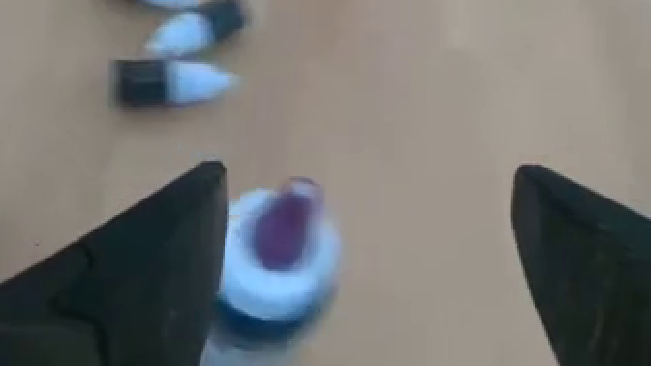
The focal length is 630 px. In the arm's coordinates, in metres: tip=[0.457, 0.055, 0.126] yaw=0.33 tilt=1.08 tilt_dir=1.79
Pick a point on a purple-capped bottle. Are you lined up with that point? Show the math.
Purple-capped bottle: at (266, 258)
Spot straight below the gripper: (310, 327)
Offset right in the image: about -0.013 m
Offset up in the image: about 0.010 m
Image right, in the arm's axes = (cos(yaw), sin(yaw)) = (cos(0.33), sin(0.33)) = (0.946, 0.324)
Image up, in the arm's axes = (-sin(yaw), cos(yaw)) = (-0.324, 0.946)
Move = offset right * image right + offset up * image up = -0.013 * (0.946, 0.324) + 0.010 * (-0.324, 0.946) = (-0.016, 0.005) m
New position = tip + move = (0.457, 0.055) + (-0.016, 0.005) = (0.441, 0.060) m
Distance to move = sqrt((-0.016)^2 + 0.005^2) = 0.017 m
Lined up (within 0.02 m)? 0.017 < 0.02, so yes
